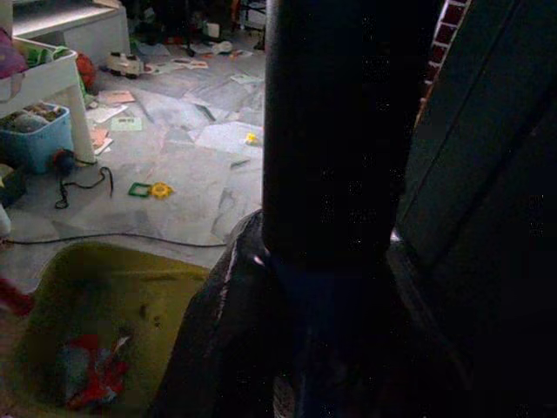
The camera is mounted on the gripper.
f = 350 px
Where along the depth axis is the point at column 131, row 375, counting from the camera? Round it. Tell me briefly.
Close to 22 inches.
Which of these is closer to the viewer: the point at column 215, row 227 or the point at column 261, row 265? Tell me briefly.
That's the point at column 261, row 265.
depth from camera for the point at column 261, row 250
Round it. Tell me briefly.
About 3 inches.
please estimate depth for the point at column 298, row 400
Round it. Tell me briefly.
Roughly 3 inches.
